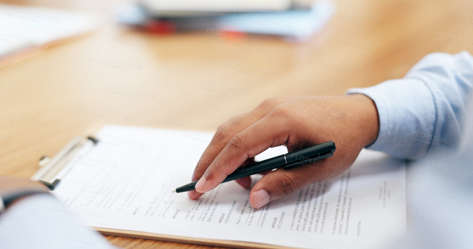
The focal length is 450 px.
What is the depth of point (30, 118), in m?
0.498
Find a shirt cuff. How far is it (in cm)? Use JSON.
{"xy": [401, 116], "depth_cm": 38.9}
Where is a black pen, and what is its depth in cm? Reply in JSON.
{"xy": [276, 163], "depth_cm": 35.2}
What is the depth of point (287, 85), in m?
0.526
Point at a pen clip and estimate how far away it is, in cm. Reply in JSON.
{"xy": [311, 159], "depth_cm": 34.7}
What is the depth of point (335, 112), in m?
0.376
